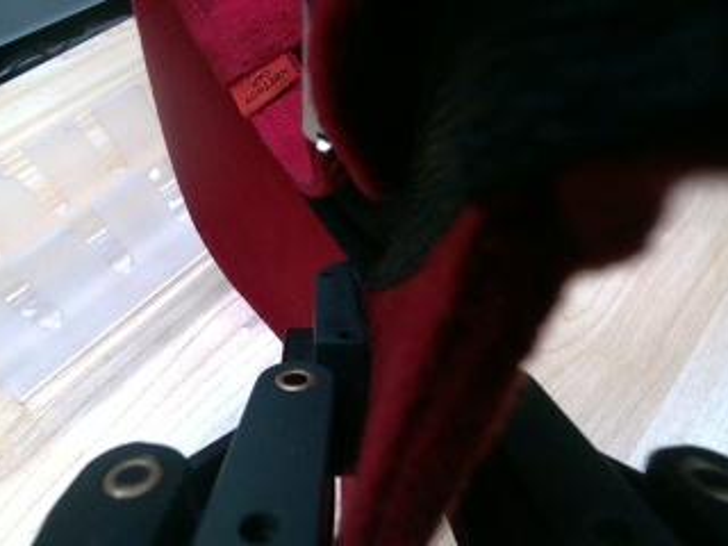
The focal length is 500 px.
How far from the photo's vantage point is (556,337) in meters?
0.273

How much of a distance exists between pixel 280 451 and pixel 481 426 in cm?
2.6

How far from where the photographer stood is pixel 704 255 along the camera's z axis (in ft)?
0.923

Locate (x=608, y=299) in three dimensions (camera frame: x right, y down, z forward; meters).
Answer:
(0.131, 0.014, 0.279)

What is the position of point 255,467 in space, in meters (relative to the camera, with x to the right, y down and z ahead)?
(-0.013, 0.024, 0.060)

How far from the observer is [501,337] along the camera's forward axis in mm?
66

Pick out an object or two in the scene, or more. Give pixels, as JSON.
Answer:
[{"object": "orange label", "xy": [265, 85]}, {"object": "clear plastic slotted rack", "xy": [51, 283]}, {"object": "red hat", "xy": [235, 192]}]

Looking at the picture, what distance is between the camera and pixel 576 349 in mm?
267

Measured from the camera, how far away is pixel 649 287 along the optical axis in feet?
0.909

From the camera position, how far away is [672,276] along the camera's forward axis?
278mm

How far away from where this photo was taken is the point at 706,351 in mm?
256

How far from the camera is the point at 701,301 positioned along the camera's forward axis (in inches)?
10.59
